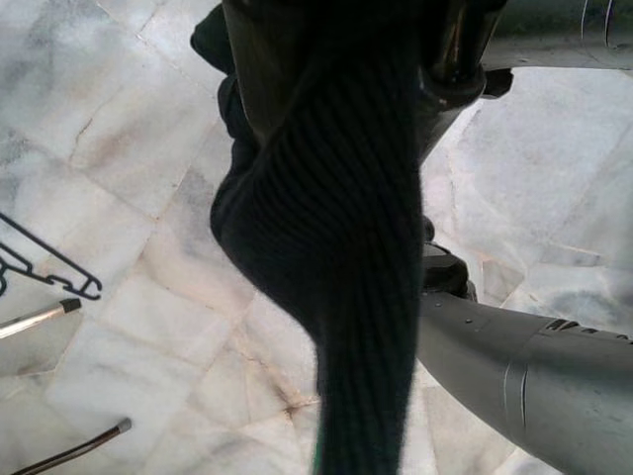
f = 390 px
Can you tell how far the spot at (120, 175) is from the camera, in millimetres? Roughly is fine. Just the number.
747
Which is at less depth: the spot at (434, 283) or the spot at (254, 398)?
spot at (434, 283)
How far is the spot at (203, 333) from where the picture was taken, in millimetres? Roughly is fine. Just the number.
841
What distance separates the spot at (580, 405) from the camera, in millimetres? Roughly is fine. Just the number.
216
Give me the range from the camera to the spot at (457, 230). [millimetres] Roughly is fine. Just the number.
776
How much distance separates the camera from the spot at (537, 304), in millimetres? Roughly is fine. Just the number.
837
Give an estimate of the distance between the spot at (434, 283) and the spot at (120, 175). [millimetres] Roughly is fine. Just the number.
635
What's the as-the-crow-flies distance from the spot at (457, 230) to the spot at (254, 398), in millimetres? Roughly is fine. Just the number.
577
